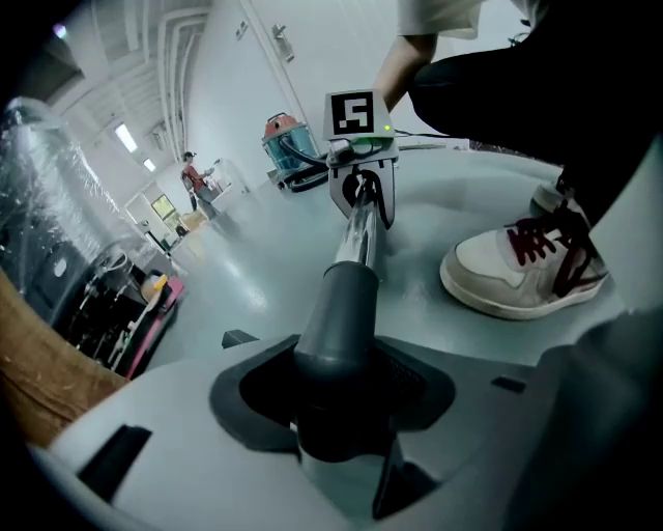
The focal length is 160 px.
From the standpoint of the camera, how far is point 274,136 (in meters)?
0.778

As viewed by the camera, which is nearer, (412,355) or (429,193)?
(412,355)

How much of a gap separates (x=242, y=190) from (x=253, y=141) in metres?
1.186

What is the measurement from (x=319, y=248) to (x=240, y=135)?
7.616 feet

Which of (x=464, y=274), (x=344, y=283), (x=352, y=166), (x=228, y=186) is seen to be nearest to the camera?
(x=344, y=283)

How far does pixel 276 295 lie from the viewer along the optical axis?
0.935 feet

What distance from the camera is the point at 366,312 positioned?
8.8 centimetres

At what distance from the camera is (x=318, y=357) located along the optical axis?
0.065 meters

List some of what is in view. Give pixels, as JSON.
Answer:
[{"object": "chrome tube", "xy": [358, 233]}]

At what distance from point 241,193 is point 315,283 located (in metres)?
3.012

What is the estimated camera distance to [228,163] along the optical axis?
227.3 cm

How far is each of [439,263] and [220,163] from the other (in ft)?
12.596

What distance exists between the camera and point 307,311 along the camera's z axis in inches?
9.24

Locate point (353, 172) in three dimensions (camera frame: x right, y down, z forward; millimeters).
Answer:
(33, -133, 214)

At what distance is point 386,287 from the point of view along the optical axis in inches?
8.55

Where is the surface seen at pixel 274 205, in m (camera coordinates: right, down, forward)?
(-0.303, -0.290, 0.762)

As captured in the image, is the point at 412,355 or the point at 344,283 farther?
the point at 344,283

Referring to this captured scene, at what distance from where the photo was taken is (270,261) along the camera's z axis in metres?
0.377
